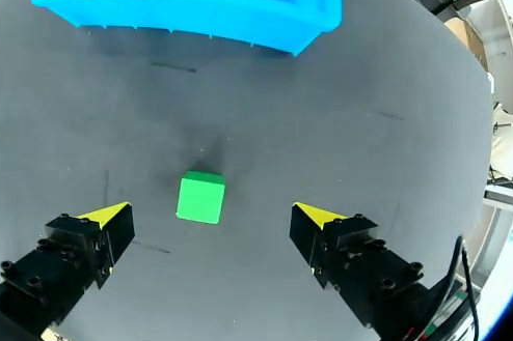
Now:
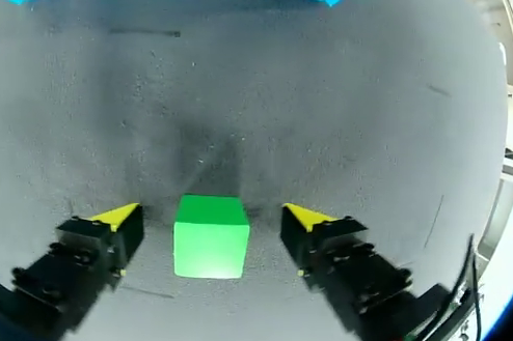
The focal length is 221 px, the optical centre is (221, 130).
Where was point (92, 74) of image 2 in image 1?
[137, 89]
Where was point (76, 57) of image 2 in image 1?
[125, 76]
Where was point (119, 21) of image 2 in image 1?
[157, 56]
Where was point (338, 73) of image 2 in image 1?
[297, 101]
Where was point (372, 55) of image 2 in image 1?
[327, 89]
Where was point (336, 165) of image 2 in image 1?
[292, 163]
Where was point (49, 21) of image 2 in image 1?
[104, 45]
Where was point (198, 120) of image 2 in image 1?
[202, 125]
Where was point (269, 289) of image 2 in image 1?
[242, 256]
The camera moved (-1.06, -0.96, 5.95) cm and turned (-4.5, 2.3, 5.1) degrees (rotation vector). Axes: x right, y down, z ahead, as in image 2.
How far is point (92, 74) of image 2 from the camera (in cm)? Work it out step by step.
Same point in image 1: (137, 89)
Lens distortion: too large to triangulate
Estimated depth: about 9.2 cm
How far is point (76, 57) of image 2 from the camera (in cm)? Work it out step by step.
Same point in image 1: (125, 76)
Lens distortion: too large to triangulate
Estimated depth: about 9.0 cm
